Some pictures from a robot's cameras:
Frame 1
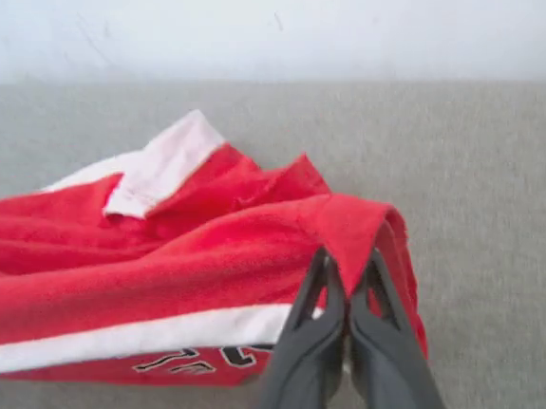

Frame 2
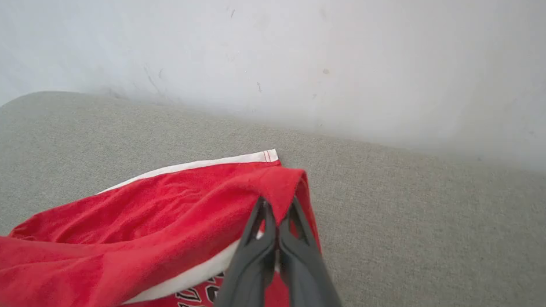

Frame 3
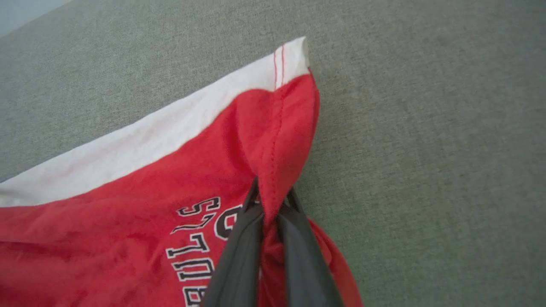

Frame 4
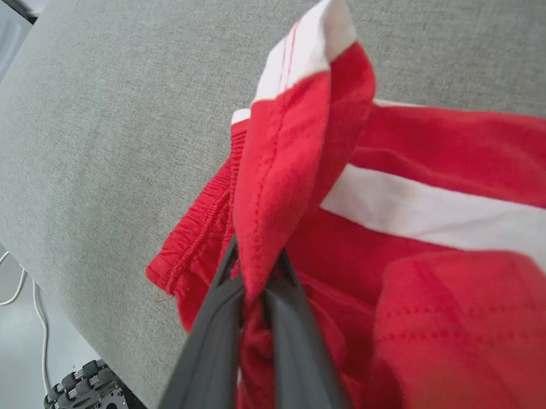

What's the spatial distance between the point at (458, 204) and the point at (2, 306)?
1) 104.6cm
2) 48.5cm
1
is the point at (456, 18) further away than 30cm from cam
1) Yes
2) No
2
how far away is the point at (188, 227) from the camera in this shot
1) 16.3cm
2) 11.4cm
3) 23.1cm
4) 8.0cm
1
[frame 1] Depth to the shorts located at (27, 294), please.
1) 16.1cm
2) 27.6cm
1
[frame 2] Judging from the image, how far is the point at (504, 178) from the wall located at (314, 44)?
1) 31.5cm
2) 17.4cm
1
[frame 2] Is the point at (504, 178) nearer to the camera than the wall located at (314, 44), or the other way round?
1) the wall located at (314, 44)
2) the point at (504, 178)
2
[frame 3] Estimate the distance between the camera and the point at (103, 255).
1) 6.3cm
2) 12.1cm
2
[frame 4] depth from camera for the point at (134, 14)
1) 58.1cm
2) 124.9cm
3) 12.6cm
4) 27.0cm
4
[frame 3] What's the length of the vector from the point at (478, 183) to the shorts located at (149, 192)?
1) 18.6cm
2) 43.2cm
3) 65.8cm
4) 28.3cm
1
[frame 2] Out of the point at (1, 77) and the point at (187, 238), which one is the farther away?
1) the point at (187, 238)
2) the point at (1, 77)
2
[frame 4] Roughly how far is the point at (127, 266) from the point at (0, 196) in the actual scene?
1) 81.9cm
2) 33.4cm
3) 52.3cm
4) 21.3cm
4
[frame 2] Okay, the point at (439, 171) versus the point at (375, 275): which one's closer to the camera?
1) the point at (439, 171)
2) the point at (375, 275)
2
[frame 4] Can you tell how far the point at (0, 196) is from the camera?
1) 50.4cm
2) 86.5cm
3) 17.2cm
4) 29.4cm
4
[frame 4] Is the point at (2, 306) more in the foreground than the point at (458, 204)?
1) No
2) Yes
1
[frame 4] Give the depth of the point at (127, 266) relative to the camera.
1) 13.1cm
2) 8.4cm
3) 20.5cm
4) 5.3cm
3
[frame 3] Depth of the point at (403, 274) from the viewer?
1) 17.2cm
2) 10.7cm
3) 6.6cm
2
